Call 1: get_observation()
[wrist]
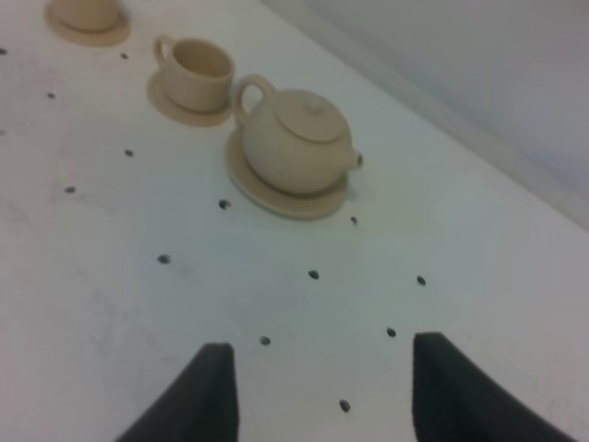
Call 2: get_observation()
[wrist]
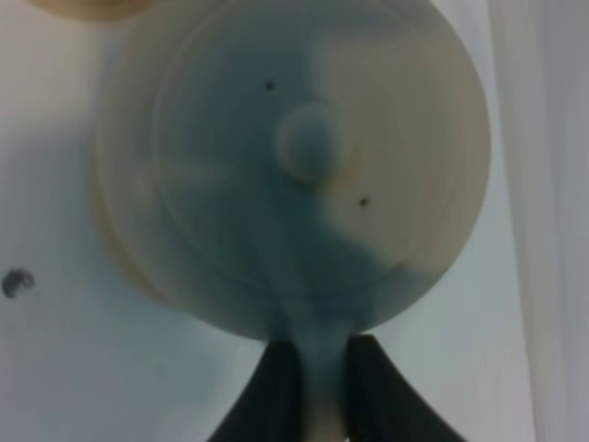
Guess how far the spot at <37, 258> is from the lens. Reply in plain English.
It's roughly 18.7 cm from the lens.
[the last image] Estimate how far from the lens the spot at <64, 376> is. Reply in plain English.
I'd estimate 20.2 cm.
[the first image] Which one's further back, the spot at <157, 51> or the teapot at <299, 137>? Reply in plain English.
The farther one is the spot at <157, 51>.
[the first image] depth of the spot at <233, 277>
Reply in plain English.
It's about 39.0 cm away.
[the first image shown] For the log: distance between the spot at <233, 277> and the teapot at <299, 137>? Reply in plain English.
Approximately 11.1 cm.
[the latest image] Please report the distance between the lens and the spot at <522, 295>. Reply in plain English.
That's 40.3 cm.
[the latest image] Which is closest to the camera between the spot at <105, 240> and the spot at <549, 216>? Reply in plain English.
Closer: the spot at <105, 240>
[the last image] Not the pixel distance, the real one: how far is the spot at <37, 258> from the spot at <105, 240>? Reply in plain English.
About 2.2 cm.
